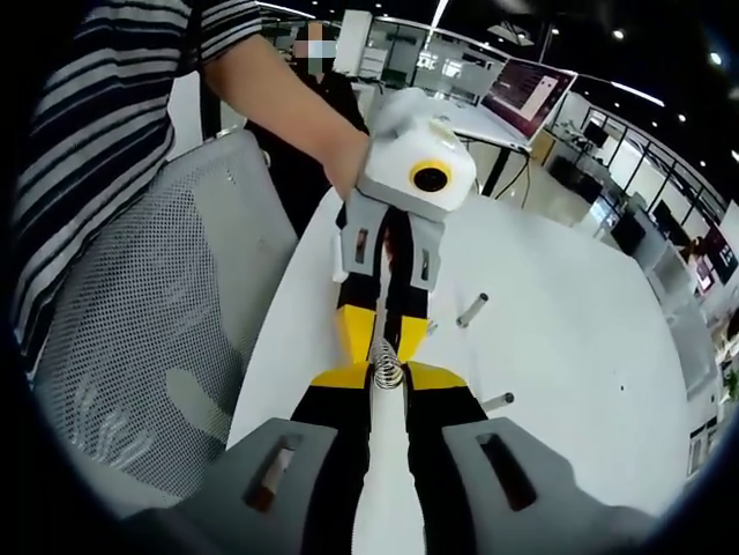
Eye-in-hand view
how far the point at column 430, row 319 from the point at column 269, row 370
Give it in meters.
0.196m
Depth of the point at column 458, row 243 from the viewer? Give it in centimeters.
42.4cm
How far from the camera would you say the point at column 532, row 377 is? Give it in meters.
0.256m
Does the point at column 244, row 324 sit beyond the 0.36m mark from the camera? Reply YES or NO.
NO
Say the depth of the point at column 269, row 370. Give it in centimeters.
20.8cm
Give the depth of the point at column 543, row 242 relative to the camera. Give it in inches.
20.3in
